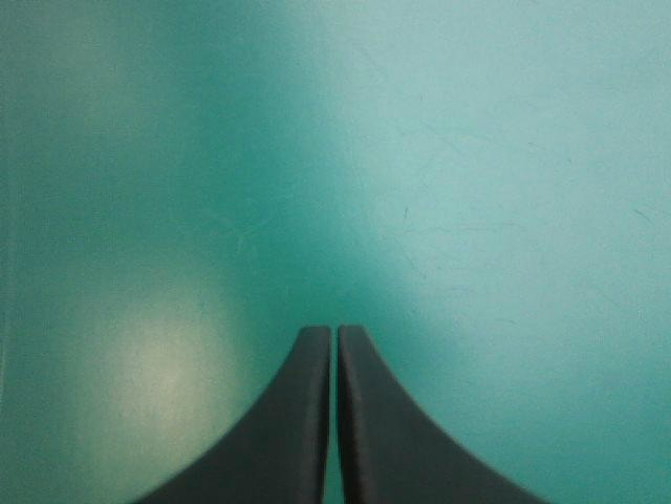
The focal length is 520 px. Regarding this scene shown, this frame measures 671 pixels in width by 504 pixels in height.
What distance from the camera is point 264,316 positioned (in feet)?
0.867

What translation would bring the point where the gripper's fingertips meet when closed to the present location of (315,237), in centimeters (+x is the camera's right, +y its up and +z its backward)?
(-1.0, 2.5, -14.7)

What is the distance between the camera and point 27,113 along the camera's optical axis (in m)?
0.289

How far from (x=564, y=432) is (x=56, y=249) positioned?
0.271 m

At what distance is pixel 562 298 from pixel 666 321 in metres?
0.048

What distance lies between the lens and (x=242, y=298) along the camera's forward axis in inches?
10.49

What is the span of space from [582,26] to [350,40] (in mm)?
118

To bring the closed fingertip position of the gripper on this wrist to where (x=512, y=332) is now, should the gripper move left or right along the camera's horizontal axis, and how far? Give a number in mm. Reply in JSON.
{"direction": "right", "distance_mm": 86}

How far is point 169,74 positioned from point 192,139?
0.039 m

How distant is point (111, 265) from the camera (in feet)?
0.900

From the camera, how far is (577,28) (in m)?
0.266

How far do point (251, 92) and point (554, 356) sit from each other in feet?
0.665

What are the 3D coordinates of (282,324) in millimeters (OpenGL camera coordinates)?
(-25, -50, -263)

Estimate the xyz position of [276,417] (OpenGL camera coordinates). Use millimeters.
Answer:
(-8, -29, -79)

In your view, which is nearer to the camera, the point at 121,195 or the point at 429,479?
the point at 429,479

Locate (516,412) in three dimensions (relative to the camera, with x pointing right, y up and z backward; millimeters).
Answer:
(88, -88, -249)

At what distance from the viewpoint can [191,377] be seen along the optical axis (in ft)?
0.866

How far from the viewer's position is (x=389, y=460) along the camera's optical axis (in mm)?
67

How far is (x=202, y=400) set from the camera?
0.859 ft

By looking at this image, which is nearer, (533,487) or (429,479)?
(429,479)

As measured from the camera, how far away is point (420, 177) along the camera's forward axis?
0.871 feet

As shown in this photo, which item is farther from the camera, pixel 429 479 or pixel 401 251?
pixel 401 251

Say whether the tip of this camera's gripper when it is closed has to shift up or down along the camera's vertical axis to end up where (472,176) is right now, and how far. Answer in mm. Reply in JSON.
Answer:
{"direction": "up", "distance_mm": 56}

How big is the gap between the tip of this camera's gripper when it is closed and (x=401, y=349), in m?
0.144

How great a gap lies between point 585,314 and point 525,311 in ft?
0.090
